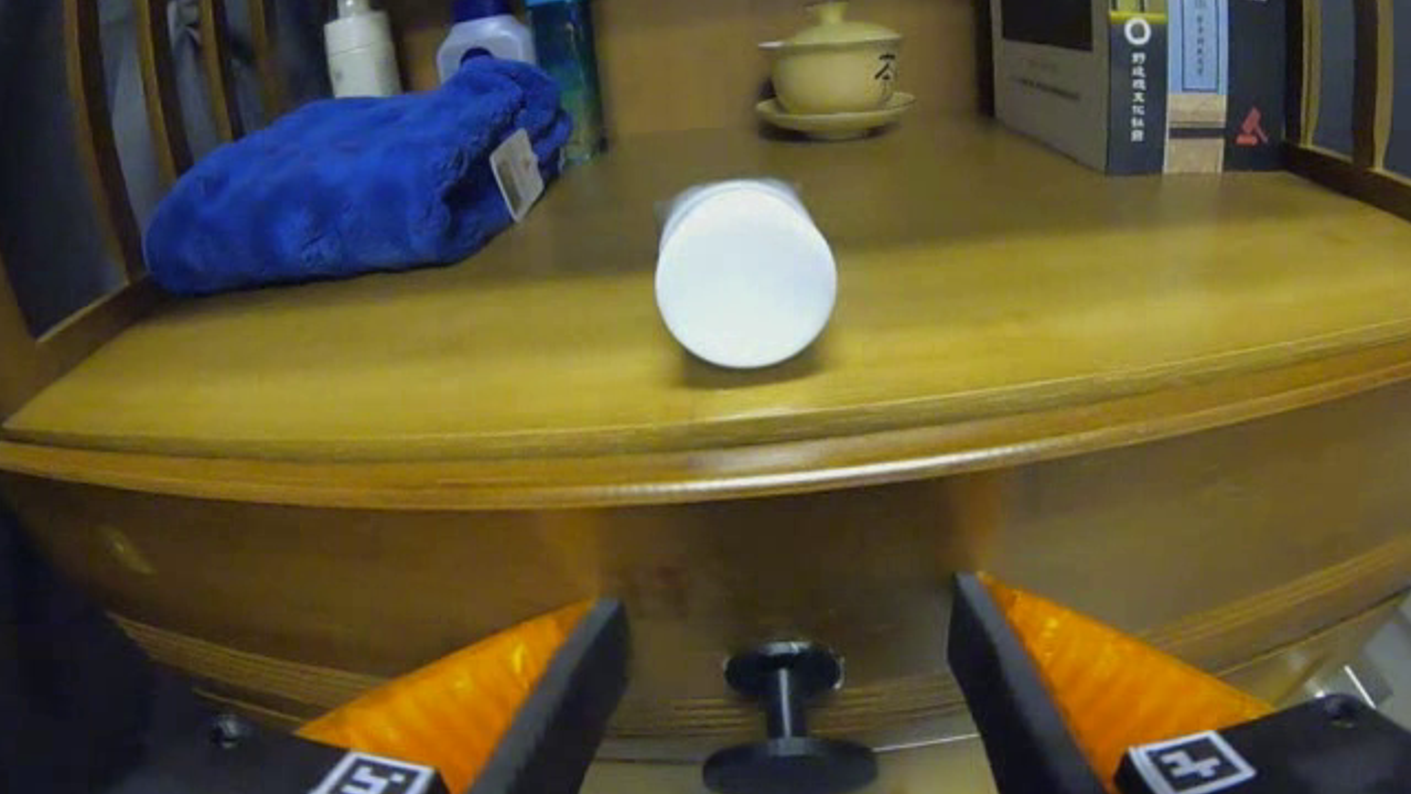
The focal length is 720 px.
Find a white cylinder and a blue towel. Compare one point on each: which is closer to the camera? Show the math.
White cylinder: at (744, 281), depth ≈ 14.4 cm
Blue towel: at (351, 192), depth ≈ 22.7 cm
Compare the depths: 14.4 < 22.7
Closer: white cylinder
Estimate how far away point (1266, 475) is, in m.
0.138
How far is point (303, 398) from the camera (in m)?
0.159
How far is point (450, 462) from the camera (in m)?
0.140
